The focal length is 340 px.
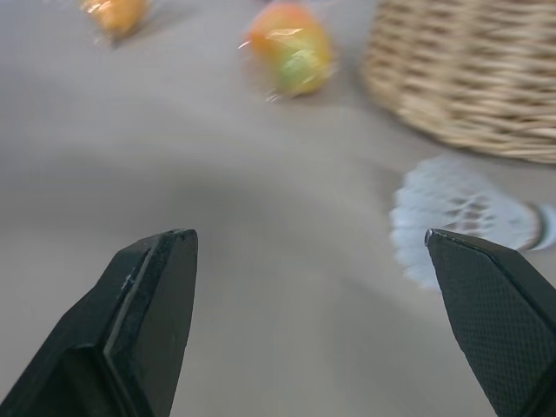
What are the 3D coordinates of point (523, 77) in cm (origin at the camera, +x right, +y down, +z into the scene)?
(15.9, -8.6, 21.9)

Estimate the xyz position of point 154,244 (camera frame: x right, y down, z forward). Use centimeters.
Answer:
(-2.8, 0.8, 7.6)

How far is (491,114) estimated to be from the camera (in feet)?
0.782

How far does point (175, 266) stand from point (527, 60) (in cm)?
25.0

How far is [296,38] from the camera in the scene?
292 millimetres

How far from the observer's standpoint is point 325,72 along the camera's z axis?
1.014 ft

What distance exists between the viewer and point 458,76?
236mm

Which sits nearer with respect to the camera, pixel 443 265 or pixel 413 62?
pixel 443 265

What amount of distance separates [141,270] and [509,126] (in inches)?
10.50

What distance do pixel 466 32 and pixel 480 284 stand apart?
21.3 centimetres

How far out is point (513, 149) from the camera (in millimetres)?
248

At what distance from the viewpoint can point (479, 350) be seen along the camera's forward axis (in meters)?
0.075

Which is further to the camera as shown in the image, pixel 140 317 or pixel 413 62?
pixel 413 62

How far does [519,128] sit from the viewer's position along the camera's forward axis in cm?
23.7

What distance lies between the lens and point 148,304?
6.2 centimetres

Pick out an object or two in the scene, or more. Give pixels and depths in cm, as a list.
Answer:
- white shuttlecock (460, 218): 19.5 cm

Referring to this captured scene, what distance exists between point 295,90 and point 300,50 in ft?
0.112

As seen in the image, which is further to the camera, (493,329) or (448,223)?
(448,223)
